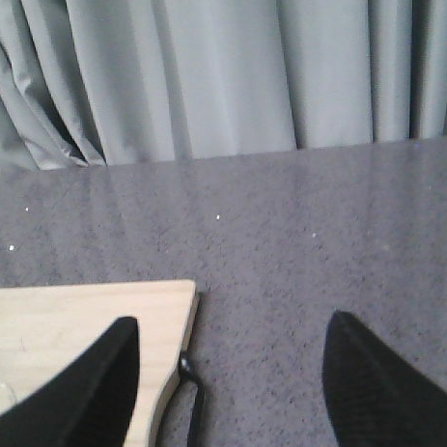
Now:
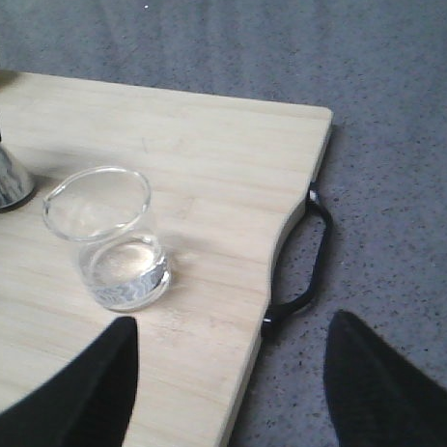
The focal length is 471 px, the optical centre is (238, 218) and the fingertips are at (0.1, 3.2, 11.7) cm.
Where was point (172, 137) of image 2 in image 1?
[50, 332]
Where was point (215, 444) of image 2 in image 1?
out of view
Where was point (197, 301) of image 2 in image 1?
out of view
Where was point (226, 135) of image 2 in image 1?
[101, 322]
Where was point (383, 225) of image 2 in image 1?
[249, 377]
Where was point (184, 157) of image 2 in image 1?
[62, 351]
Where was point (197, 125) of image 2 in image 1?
[74, 316]
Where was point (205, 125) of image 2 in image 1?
[81, 315]
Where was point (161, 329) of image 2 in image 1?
out of view
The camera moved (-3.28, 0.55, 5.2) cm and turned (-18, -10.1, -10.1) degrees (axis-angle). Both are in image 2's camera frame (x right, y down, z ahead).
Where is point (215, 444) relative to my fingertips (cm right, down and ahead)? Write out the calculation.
Match in image 1: out of view, so can't triangulate
Depth by eye ~ 19.5 cm
Right of the camera = (x - centre x) * depth / focal length = (215 - 238) * 19.5 / 471 = -1.0 cm
Down from the camera = (y - centre y) * depth / focal length = (444 - 218) * 19.5 / 471 = 9.4 cm
From the fingertips = (right, down, depth) - fingertips = (-1.0, 9.4, 19.5) - (0.1, 3.2, 11.7) = (-1.1, 6.2, 7.8) cm
Would closing now pinch that exact spot? no
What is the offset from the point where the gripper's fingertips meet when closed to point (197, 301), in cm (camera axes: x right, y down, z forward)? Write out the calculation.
Match in image 1: out of view, so can't triangulate
Depth by eye ~ 24.4 cm
Right of the camera = (x - centre x) * depth / focal length = (197 - 238) * 24.4 / 471 = -2.1 cm
Down from the camera = (y - centre y) * depth / focal length = (301 - 218) * 24.4 / 471 = 4.3 cm
From the fingertips = (right, down, depth) - fingertips = (-2.1, 4.3, 24.4) - (0.1, 3.2, 11.7) = (-2.2, 1.1, 12.7) cm
Would closing now pinch that exact spot? no
